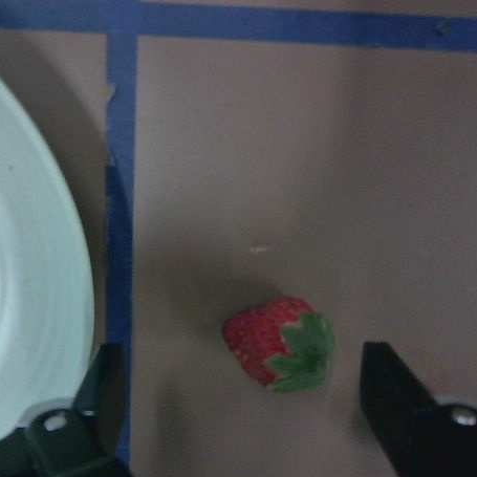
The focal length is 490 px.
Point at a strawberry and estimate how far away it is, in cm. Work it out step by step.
Location: (281, 341)
Endpoints: (240, 363), (332, 330)
Size in the image = √((332 - 240)² + (363 - 330)²) = 98 px
True size ≈ 3.3 cm
Depth = focal length × true size / size in the image = 490 × 3.3 / 98 = 16.5 cm
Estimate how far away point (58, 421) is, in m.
0.11
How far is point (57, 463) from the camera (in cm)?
9.2
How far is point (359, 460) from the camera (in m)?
0.20
